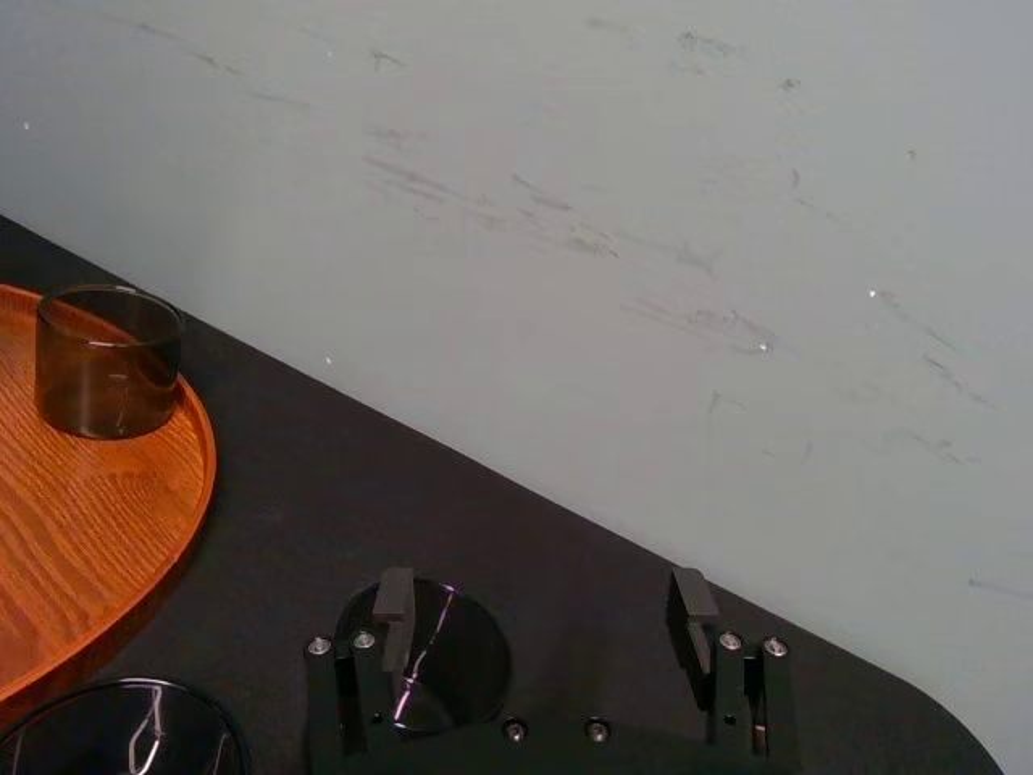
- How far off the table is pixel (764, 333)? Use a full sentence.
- Relative to the table, the height of pixel (764, 333) is 0.162 metres.
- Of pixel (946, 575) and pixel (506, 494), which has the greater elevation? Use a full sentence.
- The one that's higher is pixel (946, 575).
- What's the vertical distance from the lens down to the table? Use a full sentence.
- The camera is 0.238 metres above the table.
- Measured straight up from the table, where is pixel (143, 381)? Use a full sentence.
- Measured up from the table, pixel (143, 381) is at 0.037 metres.
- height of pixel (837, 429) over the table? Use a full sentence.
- Pixel (837, 429) is 0.128 metres above the table.
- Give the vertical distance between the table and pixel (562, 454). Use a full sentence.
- Measured up from the table, pixel (562, 454) is at 0.031 metres.
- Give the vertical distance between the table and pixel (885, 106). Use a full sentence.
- Measured up from the table, pixel (885, 106) is at 0.289 metres.
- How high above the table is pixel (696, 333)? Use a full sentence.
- Measured up from the table, pixel (696, 333) is at 0.145 metres.
